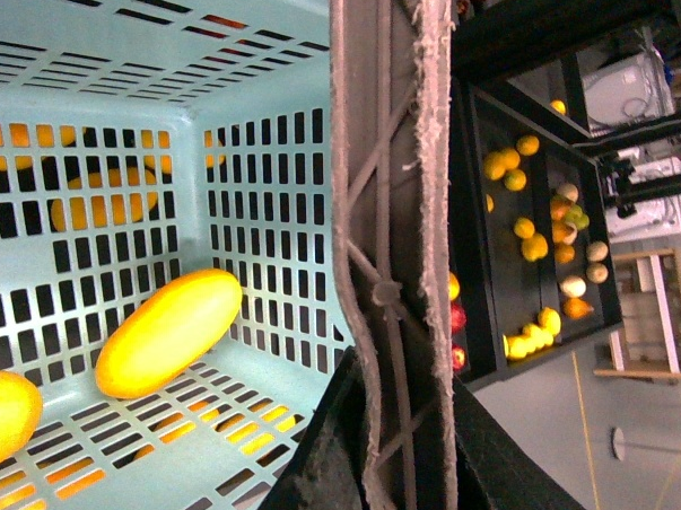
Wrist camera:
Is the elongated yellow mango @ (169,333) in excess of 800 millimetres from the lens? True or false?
False.
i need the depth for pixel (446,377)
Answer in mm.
Approx. 66 millimetres.
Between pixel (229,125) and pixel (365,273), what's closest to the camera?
Pixel (365,273).
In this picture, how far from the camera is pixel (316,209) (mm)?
Approx. 288 millimetres.
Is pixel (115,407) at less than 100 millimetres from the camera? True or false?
False.
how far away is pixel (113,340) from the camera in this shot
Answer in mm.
Approx. 300 millimetres.
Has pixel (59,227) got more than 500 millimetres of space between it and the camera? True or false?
False.
